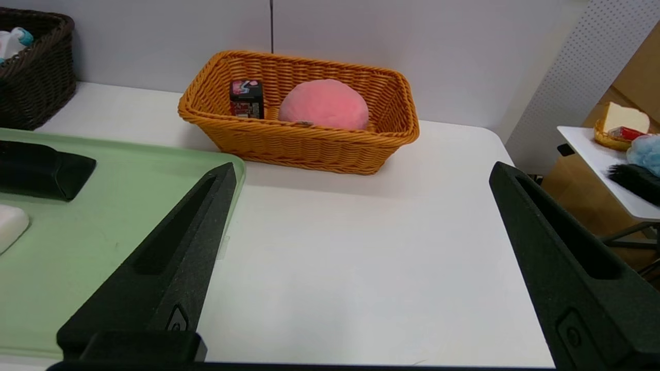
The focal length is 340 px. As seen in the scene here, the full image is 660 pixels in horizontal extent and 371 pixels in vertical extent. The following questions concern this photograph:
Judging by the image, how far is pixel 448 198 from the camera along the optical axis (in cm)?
45.4

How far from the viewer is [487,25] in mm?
480

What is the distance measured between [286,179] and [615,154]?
111.0cm

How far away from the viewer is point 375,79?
524 mm

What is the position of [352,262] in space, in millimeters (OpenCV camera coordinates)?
(22, 78, 362)

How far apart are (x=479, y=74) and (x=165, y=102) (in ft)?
1.674

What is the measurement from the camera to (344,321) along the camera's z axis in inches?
12.27

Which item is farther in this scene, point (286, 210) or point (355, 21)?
point (355, 21)

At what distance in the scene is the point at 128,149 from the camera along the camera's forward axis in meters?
0.447

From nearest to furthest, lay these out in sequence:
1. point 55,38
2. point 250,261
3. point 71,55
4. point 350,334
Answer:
point 350,334 → point 250,261 → point 55,38 → point 71,55

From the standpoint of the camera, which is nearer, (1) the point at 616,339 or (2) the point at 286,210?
(1) the point at 616,339

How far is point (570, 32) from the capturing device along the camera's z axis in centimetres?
50.4

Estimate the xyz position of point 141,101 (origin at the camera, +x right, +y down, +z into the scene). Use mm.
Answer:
(-312, -145, 544)

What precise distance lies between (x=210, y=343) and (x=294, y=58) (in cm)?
40.4

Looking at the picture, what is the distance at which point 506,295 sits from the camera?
35.1 cm

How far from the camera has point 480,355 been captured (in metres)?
0.301

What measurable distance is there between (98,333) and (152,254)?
24 mm
